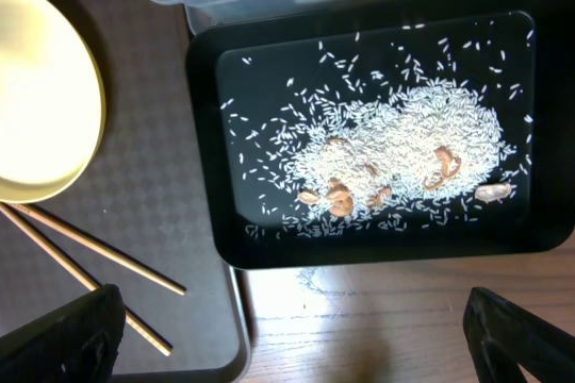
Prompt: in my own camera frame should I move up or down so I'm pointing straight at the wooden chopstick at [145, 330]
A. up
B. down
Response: B.

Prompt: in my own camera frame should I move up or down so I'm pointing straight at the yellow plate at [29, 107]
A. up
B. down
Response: A.

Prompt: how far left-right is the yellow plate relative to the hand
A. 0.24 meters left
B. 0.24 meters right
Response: A.

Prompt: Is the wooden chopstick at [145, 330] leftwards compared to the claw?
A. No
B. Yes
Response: B.

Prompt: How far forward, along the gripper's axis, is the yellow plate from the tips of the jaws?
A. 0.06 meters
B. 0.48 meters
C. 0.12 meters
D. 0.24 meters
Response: D.

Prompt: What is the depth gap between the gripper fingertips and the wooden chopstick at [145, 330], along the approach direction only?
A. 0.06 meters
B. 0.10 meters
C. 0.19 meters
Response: C.

